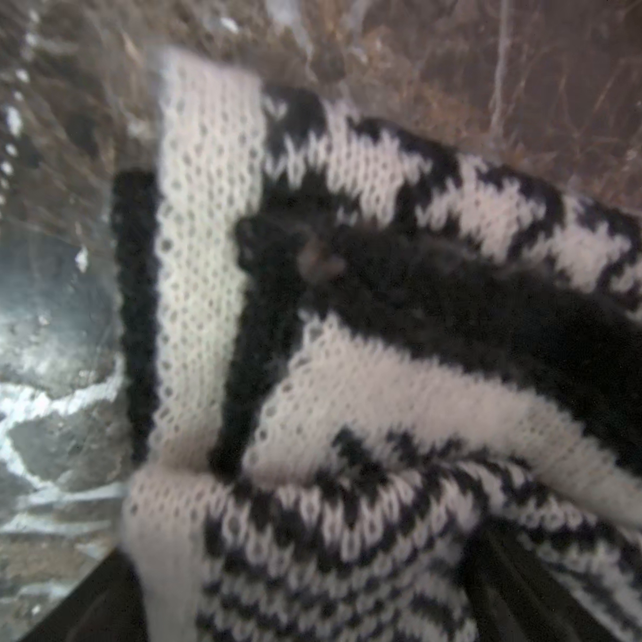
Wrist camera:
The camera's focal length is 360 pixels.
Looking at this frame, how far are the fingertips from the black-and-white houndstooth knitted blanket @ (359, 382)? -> 5.2 centimeters.
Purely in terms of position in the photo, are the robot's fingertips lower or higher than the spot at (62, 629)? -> Higher.
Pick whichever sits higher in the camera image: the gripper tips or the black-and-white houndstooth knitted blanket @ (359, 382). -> The black-and-white houndstooth knitted blanket @ (359, 382).
